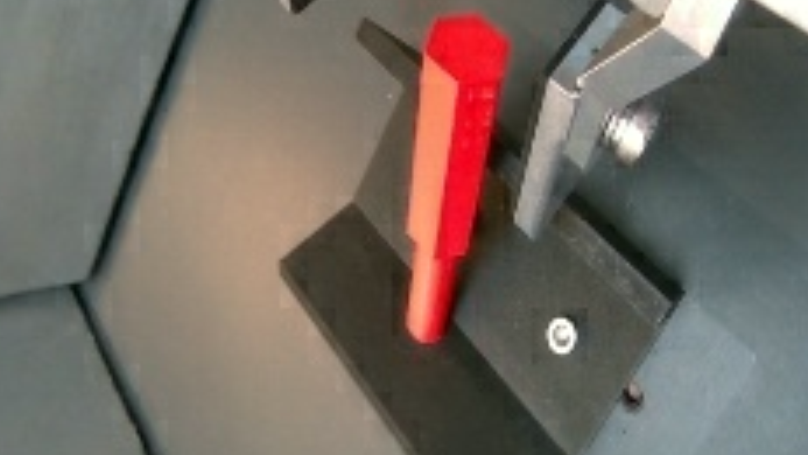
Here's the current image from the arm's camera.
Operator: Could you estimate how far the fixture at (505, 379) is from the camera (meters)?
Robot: about 0.202 m
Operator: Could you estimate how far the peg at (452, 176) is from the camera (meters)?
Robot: about 0.150 m
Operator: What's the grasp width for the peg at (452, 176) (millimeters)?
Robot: about 22 mm
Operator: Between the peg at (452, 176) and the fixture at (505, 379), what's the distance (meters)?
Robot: about 0.080 m
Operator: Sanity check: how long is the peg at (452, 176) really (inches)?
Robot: about 4.0 in
